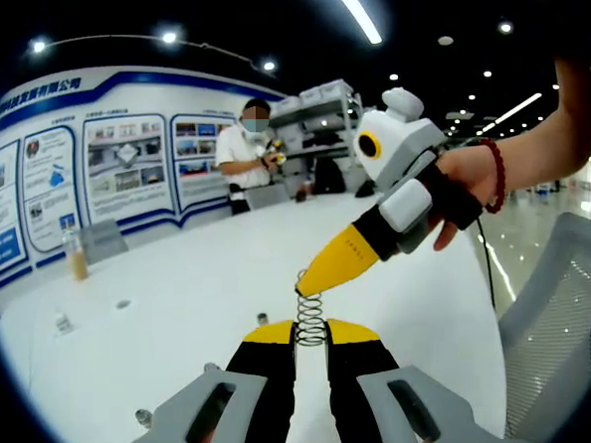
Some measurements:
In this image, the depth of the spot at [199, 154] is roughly 7.2 feet.
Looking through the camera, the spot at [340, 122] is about 11.7 feet away.
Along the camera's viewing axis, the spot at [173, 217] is 6.6 feet out.
